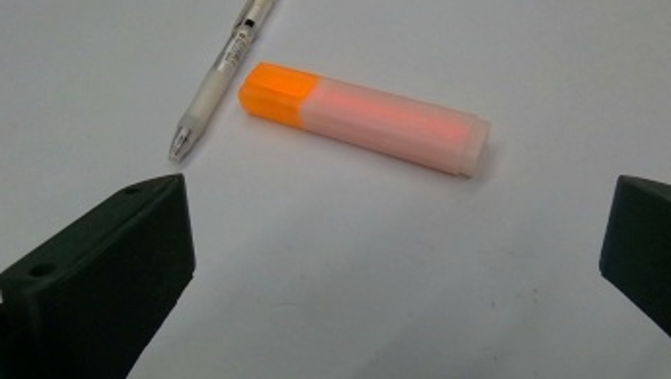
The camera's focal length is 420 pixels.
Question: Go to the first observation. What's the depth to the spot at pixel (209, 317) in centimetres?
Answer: 15.9

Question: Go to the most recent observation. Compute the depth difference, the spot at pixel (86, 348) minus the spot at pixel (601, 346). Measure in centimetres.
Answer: -6.5

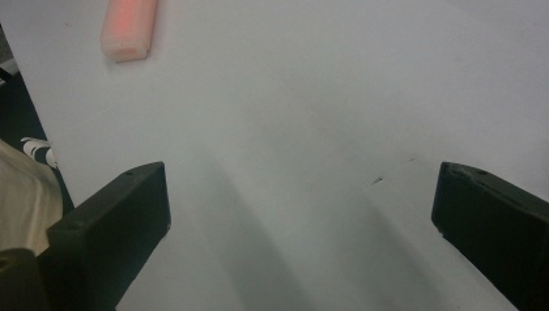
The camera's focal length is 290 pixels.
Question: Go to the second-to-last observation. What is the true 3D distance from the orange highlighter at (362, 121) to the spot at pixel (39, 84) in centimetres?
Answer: 20.3

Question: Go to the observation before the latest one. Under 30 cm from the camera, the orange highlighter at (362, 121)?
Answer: Yes.

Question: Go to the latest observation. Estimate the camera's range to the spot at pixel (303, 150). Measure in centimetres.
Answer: 13.5

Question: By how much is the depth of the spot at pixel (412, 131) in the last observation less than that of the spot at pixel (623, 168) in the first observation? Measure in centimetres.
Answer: 2.8

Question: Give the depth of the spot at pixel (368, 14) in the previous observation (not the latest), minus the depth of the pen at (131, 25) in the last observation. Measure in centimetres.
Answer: 7.8

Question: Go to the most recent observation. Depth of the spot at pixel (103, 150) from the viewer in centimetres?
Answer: 14.7

